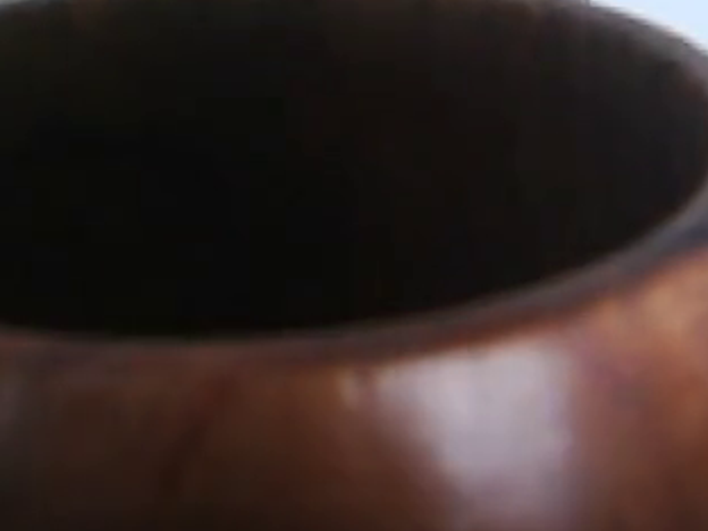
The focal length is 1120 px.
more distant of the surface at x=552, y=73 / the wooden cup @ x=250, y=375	The surface at x=552, y=73
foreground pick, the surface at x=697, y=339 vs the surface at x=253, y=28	The surface at x=697, y=339
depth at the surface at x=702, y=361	7.0 centimetres
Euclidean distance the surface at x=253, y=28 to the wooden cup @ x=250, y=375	6.1 centimetres
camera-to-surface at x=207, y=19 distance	10.9 centimetres
